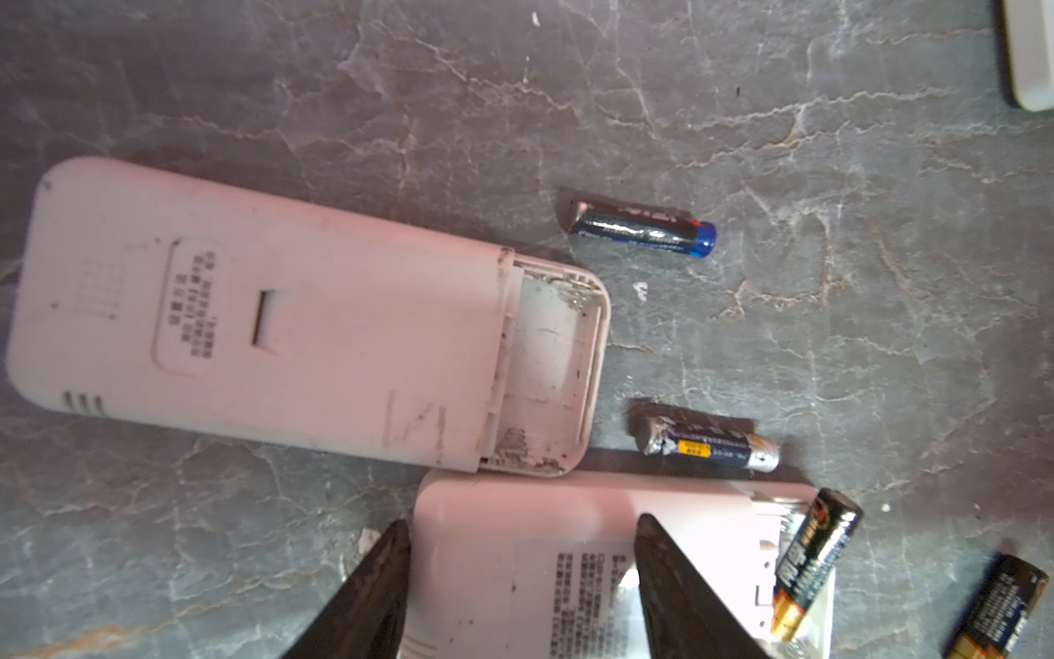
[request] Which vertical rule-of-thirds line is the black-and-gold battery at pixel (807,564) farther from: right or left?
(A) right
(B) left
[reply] B
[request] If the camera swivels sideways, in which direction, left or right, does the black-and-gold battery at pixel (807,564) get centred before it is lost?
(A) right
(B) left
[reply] A
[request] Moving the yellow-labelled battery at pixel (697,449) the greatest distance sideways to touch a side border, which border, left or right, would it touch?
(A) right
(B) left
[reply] B
